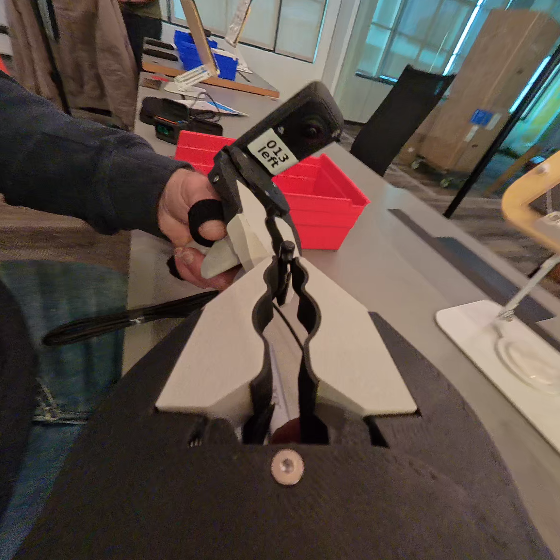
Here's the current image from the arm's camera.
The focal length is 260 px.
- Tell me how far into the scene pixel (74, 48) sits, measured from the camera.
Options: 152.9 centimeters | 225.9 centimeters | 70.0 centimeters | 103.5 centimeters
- 152.9 centimeters
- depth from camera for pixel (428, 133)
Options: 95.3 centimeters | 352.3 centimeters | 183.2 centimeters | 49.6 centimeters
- 352.3 centimeters
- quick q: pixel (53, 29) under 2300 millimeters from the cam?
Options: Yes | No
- Yes
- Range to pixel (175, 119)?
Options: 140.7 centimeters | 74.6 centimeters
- 74.6 centimeters
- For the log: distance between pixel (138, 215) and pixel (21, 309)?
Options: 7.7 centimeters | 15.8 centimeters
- 15.8 centimeters
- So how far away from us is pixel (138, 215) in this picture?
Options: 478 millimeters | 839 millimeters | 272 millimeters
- 272 millimeters
